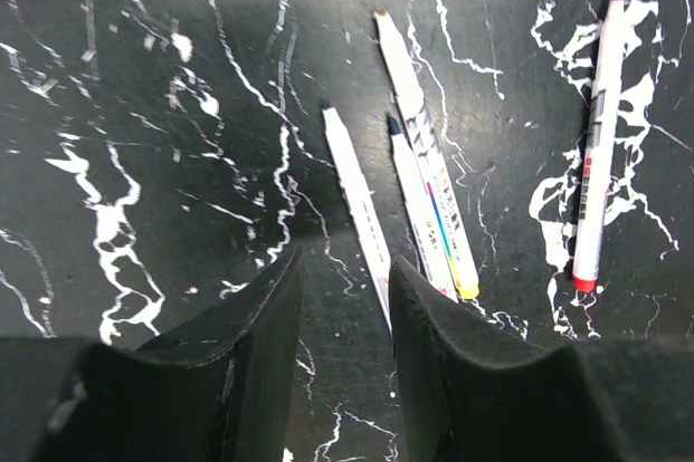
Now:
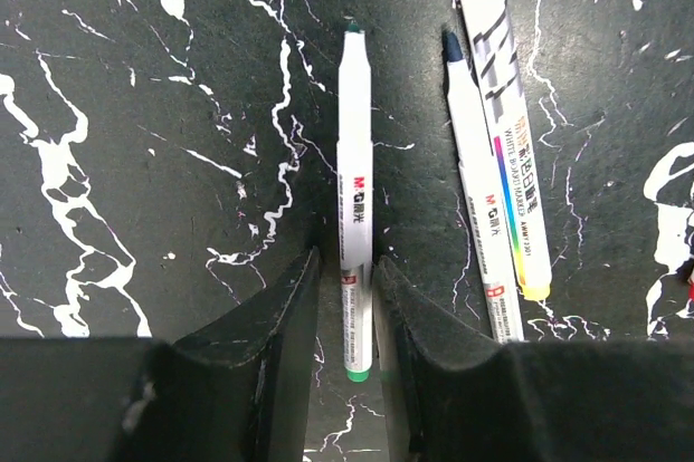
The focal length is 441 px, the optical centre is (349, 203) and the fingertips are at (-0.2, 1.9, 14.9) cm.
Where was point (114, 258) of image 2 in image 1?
[146, 296]
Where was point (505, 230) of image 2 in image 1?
[441, 246]
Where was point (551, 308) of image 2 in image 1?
[483, 307]
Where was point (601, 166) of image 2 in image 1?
[499, 198]
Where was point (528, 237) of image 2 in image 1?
[457, 249]
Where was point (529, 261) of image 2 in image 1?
[460, 268]
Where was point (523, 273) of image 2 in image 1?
[458, 278]
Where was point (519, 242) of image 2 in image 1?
[452, 254]
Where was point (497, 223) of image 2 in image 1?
[435, 241]
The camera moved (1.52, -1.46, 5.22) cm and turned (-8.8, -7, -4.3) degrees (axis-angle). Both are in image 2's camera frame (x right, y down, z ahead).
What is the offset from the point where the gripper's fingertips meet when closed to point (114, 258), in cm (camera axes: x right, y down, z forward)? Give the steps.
In image 1: (146, 296)
Lens distortion: small
With the camera's turn undone = (146, 296) rotated by (8.8, 7, 4.3) degrees = (208, 212)
Shift in x = 208 − 114 = 94 px
Pixels from centre = 208 − 349 = -141 px
Depth = (focal length × move right − pixels from centre × move ahead) / shift = (441 × 1.52 − (-141) × 5.22) / 94 = (670.32 − (-736.02)) / 94 = 1406.34 / 94 = 15.0 cm
Right of the camera = (x − centre x) × depth / focal length = (114 − 349) × 15.0 / 441 = -8.0 cm
Down from the camera = (y − centre y) × depth / focal length = (258 − 203) × 15.0 / 441 = 1.9 cm
From the fingertips = (right, down, depth) − fingertips = (-8.0, 1.9, 15.0) − (-0.2, 1.9, 14.9) = (-7.8, 0.0, 0.1) cm
Is that point where the fingertips would close? no
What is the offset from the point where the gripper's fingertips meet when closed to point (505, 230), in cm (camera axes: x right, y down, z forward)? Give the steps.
In image 1: (441, 246)
Lens distortion: small
With the camera's turn undone = (441, 246) rotated by (8.8, 7, 4.3) degrees = (497, 187)
Shift in y = 187 − 230 = -43 px
Pixels from centre = 187 − 203 = -16 px
Depth = (focal length × move down − pixels from centre × move ahead) / shift = (441 × (-1.46) − (-16) × 5.22) / (-43) = (-643.86 − (-83.52)) / (-43) = -560.34 / (-43) = 13.0 cm
Right of the camera = (x − centre x) × depth / focal length = (505 − 349) × 13.0 / 441 = 4.6 cm
Down from the camera = (y − centre y) × depth / focal length = (230 − 203) × 13.0 / 441 = 0.8 cm
From the fingertips = (right, down, depth) − fingertips = (4.6, 0.8, 13.0) − (-0.2, 1.9, 14.9) = (4.8, -1.1, -1.9) cm
Is that point where the fingertips would close? no
